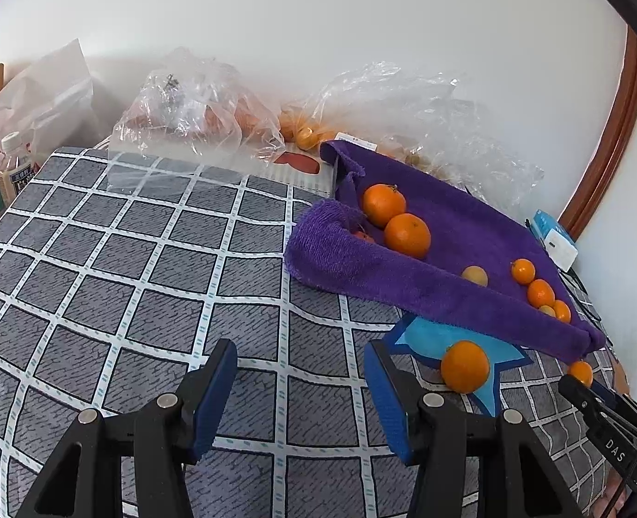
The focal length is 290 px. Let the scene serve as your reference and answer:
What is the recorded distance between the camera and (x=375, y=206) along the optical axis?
0.797 ft

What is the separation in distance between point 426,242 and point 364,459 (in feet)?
0.563

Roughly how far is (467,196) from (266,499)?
1.288 feet

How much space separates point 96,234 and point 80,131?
317 mm

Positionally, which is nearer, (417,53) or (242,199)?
(242,199)

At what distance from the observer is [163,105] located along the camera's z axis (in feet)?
0.765

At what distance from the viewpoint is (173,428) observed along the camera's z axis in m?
0.059

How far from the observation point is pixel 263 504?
0.079 m

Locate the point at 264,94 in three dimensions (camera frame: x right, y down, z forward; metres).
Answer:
(-0.083, -0.268, 0.399)

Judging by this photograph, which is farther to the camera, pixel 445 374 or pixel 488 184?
pixel 488 184

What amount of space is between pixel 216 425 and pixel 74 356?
0.288 ft

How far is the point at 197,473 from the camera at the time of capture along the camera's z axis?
0.267 ft

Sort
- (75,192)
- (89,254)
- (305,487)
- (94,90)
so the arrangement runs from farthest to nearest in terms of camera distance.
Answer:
(94,90) → (75,192) → (89,254) → (305,487)

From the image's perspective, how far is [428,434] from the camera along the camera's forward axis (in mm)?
62

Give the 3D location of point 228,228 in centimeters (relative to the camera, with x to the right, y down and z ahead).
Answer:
(-6.5, -2.2, 19.7)

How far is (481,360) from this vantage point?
5.72 inches

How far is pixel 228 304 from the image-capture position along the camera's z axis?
15.0 cm

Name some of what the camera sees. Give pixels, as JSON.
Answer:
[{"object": "bottle", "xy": [16, 164]}]
